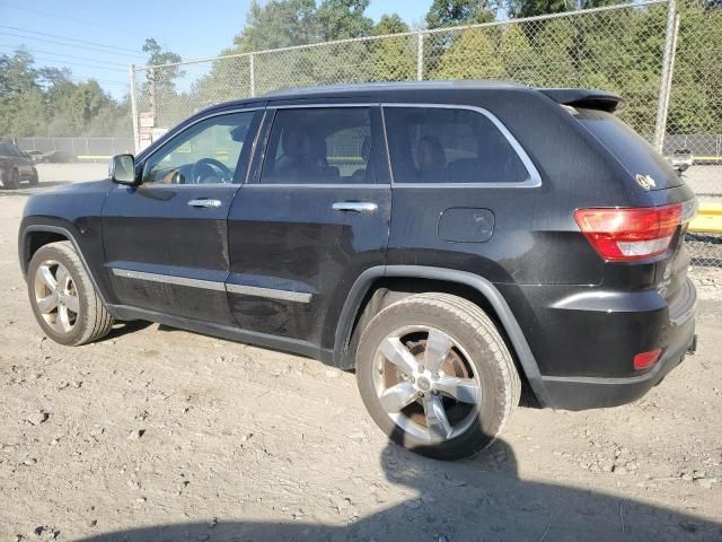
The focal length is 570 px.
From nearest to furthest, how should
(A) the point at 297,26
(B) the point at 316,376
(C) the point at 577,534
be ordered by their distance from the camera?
(C) the point at 577,534
(B) the point at 316,376
(A) the point at 297,26

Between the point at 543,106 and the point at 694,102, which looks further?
the point at 694,102

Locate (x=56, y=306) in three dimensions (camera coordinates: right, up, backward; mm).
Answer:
(-2330, -272, -4402)

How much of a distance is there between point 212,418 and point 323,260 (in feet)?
3.71

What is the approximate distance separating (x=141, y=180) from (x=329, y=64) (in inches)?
211

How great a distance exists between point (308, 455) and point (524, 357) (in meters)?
1.18

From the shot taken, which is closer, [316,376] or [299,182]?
[299,182]

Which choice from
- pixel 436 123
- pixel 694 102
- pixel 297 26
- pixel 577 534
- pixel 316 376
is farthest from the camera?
pixel 297 26

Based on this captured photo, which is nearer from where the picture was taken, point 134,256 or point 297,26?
point 134,256

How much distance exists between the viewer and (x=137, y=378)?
383 cm

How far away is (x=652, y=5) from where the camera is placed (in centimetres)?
593

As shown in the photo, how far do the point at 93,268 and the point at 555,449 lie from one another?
3.28m

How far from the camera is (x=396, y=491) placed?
2.61 meters

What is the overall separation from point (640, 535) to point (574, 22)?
20.6ft

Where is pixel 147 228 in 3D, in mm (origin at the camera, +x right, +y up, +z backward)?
(-1408, 279, -3783)

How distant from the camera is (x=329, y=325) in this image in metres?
3.12

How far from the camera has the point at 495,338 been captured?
2.65m

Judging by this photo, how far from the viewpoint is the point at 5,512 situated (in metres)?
2.45

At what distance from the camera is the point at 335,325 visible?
310cm

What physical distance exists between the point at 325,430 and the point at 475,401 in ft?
2.95

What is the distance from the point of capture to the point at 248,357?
4.20 meters

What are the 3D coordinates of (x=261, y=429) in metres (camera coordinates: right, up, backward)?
(-0.55, -0.87, -3.16)

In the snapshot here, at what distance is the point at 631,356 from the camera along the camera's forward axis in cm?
247
